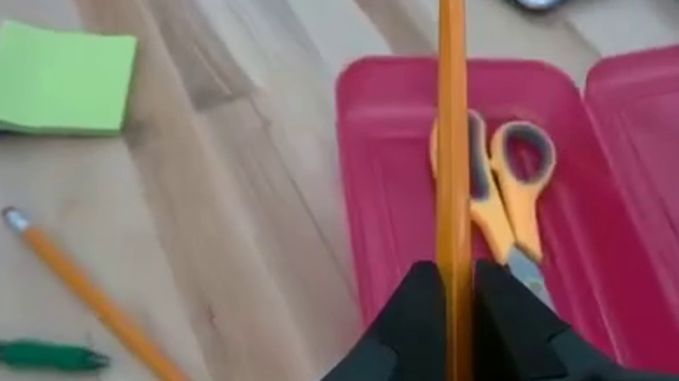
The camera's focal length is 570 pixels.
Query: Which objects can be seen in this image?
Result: The image shows two orange pencils, a pair of scissors, a pink container, a pad of green notes, a dark green pen-like object and black gripper fingers.
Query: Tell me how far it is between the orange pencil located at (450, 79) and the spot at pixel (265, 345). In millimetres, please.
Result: About 181 millimetres.
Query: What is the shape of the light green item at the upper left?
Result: The light green item appears to be square.
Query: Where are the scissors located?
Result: The scissors are lying in the pink container.
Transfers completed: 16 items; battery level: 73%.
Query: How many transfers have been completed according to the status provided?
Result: 16 items
